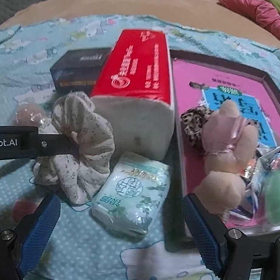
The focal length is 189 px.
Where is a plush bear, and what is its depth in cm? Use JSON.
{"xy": [227, 138], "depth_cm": 14.0}
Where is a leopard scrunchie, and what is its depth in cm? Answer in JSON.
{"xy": [193, 126], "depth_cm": 20.6}
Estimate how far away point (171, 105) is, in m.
0.150
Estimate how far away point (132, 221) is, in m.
0.147
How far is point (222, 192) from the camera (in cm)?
12.8
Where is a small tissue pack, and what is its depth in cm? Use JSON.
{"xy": [132, 199], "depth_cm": 16.2}
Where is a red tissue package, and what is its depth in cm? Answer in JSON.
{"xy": [139, 71], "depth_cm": 17.1}
